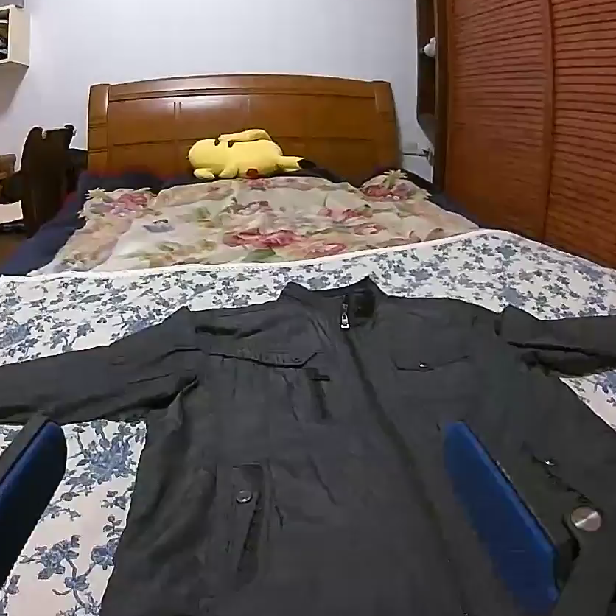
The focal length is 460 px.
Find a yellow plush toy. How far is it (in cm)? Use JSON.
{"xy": [234, 155], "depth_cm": 176.9}
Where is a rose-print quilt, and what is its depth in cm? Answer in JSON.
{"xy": [279, 218], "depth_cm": 139.8}
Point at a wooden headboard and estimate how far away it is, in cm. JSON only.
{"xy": [332, 121], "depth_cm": 194.0}
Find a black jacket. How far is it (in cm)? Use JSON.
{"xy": [303, 570], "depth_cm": 27.4}
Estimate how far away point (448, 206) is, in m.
1.50
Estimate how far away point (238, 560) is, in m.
0.28
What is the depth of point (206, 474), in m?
0.39
